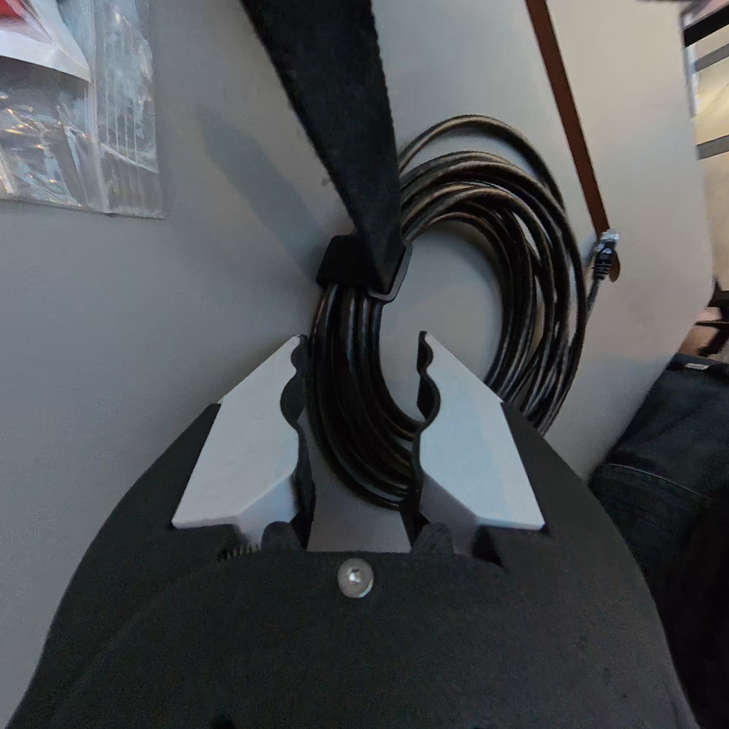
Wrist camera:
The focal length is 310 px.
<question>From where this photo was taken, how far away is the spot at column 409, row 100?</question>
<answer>Approximately 16.1 centimeters.</answer>
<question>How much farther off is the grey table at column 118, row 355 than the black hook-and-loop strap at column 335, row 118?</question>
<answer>Approximately 6.7 centimeters.</answer>
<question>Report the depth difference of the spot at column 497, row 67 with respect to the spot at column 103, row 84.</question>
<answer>Approximately 7.7 centimeters.</answer>
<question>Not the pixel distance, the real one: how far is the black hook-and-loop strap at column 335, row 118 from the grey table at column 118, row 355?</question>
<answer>Approximately 12.2 centimeters.</answer>
